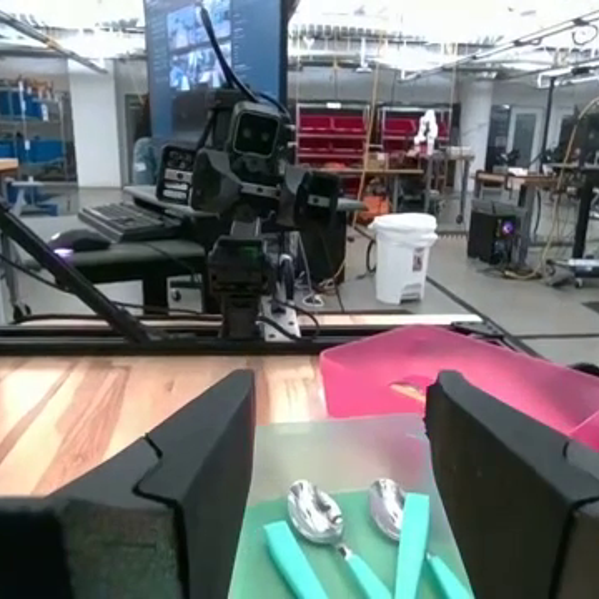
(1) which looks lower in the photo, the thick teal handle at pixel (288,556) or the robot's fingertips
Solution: In the photo, the thick teal handle at pixel (288,556) appears lower than the robot's fingertips.
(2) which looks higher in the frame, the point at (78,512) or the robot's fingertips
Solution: The robot's fingertips are higher in the frame.
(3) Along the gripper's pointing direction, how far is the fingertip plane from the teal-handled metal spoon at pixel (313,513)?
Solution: 23.2 cm from the fingertips.
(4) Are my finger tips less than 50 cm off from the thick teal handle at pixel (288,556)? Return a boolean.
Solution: true
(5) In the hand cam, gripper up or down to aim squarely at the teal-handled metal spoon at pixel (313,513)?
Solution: Nudge it down.
